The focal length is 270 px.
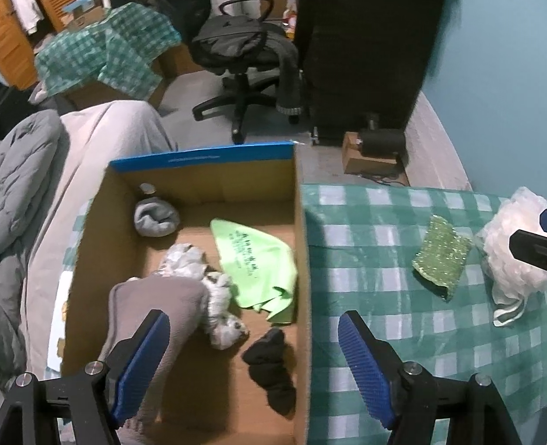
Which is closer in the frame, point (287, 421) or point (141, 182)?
point (287, 421)

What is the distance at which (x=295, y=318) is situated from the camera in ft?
0.973

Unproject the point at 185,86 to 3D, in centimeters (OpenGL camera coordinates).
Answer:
(-61.7, 100.5, -170.9)

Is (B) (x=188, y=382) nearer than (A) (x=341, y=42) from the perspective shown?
Yes

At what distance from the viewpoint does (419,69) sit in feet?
2.825

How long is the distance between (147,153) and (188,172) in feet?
2.698

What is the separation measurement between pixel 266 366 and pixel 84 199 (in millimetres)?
806

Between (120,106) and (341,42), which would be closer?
(341,42)

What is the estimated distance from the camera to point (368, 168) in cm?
122.5

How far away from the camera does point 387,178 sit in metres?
1.238

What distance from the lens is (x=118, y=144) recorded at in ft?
2.748

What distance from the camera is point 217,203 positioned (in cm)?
37.1

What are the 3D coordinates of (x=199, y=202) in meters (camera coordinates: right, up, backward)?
(-0.103, 0.029, -0.367)

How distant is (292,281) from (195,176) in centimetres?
17.0

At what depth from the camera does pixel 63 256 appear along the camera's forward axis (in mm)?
627

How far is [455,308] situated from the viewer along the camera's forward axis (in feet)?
0.950

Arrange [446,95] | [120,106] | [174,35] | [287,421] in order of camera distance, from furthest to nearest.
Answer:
[174,35], [120,106], [446,95], [287,421]

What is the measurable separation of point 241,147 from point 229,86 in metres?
1.489

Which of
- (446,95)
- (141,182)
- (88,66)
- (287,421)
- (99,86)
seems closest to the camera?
(287,421)

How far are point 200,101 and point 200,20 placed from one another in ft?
1.932

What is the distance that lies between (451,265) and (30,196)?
1102 millimetres

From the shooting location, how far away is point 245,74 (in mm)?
1305

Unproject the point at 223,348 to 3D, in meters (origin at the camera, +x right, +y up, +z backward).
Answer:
(-0.053, -0.135, -0.264)
